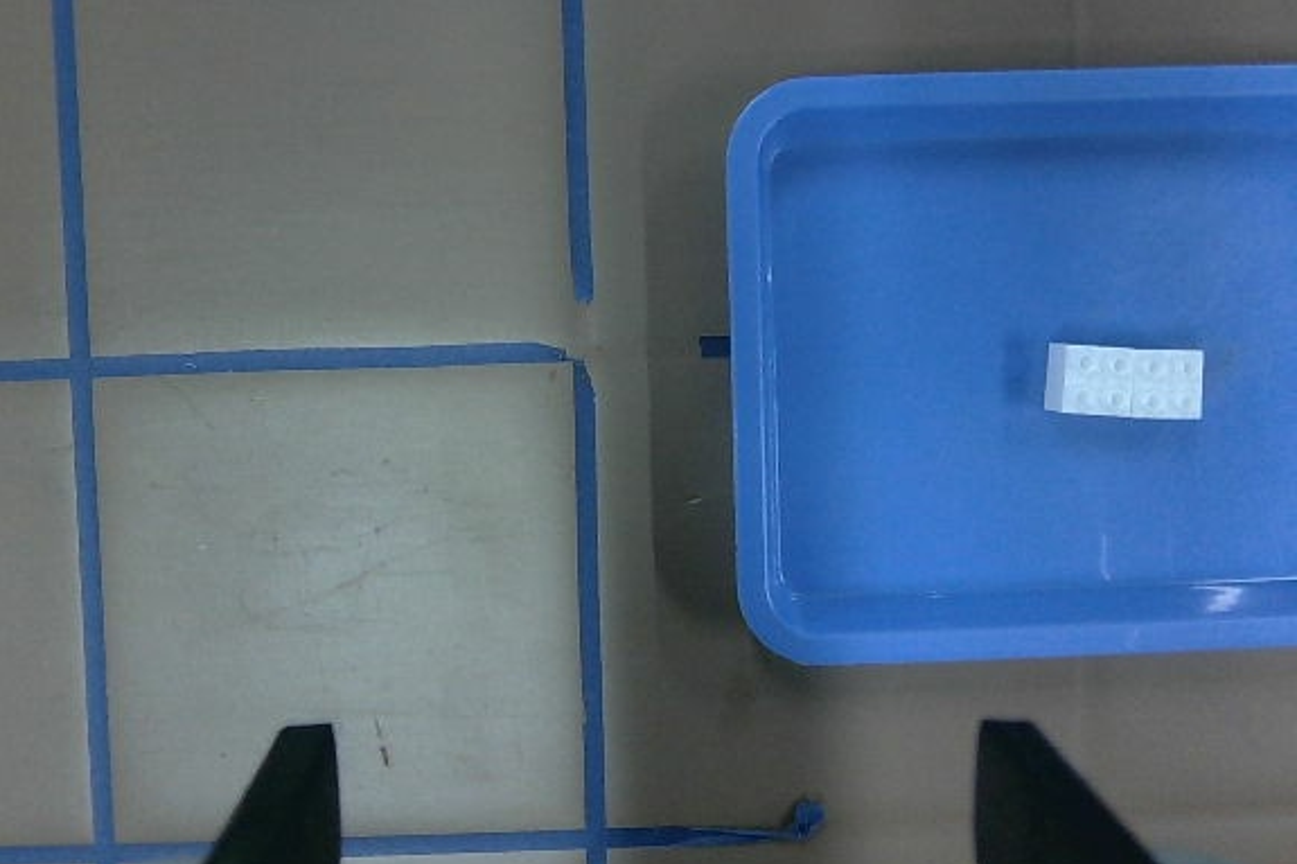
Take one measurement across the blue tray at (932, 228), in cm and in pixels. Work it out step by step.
Actual size: about 26.3 cm
Edge pixels: (1010, 72), (1026, 654)
Apparent size = sqrt((1026 - 1010)^2 + (654 - 72)^2) = 582 px
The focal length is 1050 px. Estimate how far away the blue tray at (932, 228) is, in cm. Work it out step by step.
Distance from the camera = focal length * actual size / apparent size = 1050 * 26.3 / 582 = 47.4 cm
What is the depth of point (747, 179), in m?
0.46
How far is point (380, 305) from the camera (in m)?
0.50
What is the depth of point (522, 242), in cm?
50.0
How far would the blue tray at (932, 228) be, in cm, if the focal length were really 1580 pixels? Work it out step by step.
Distance from the camera = focal length * actual size / apparent size = 1580 * 26.3 / 582 = 71.4 cm
